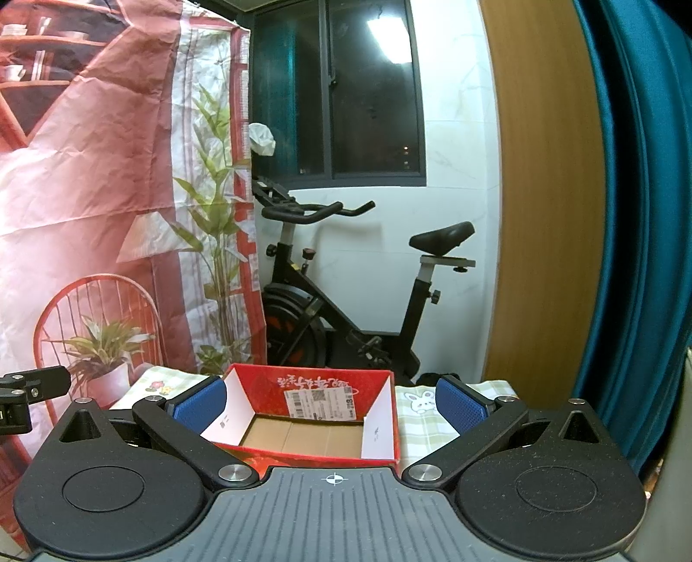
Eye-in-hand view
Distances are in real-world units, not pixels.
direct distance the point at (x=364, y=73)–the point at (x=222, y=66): 81.0 cm
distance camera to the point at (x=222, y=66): 89.3 cm
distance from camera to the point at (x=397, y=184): 138.6 cm
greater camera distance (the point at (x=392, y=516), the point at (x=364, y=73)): The point at (x=364, y=73)
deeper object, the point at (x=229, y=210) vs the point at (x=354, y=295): The point at (x=354, y=295)
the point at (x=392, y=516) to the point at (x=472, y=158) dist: 145.0 cm
